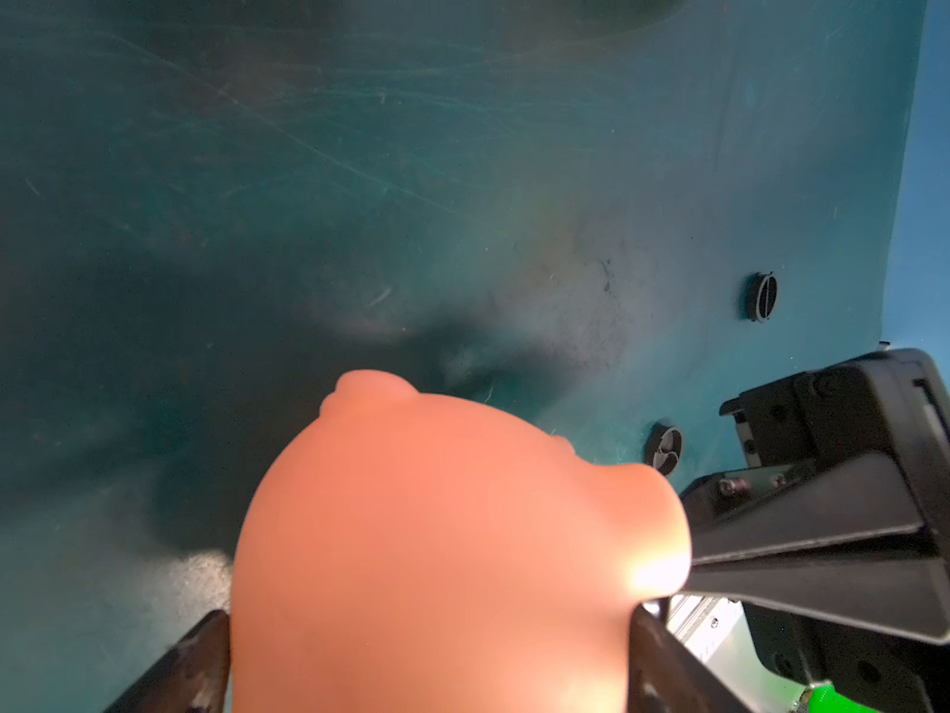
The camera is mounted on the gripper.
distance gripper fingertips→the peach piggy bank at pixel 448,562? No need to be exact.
2 centimetres.
